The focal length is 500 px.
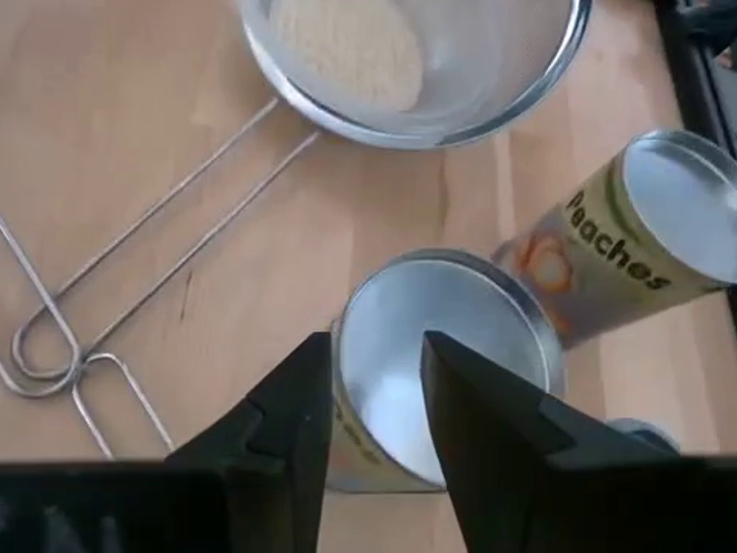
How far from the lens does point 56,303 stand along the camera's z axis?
19.9 cm

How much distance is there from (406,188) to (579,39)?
0.114 metres

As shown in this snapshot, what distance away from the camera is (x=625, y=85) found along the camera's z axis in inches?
15.27

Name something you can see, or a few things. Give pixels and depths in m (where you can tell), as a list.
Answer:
- upright can (383, 357): 0.126 m
- bench (31, 139): 0.224 m
- mesh strainer (413, 69)

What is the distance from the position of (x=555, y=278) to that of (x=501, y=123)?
8.3cm

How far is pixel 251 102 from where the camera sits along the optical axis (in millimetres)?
272

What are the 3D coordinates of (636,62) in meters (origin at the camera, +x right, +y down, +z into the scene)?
(0.211, -0.169, 0.405)

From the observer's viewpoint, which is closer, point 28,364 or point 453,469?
point 453,469

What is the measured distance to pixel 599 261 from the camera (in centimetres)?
20.7

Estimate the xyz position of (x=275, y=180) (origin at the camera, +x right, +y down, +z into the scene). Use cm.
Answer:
(-4.9, -5.0, 25.7)

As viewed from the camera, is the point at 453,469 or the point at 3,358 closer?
the point at 453,469

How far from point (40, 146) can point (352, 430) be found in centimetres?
20.8

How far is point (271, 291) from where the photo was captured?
23.2 centimetres

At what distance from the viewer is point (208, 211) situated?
238 mm

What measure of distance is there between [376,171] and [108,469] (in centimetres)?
25.8

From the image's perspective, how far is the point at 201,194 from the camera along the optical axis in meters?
0.240

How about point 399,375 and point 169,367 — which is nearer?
point 399,375

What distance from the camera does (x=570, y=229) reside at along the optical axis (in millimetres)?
215
